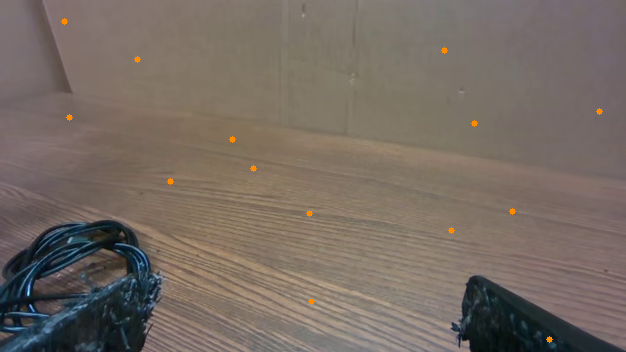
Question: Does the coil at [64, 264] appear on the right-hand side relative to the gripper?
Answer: Nope

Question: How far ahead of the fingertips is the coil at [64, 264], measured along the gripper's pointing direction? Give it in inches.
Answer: 6.2 inches

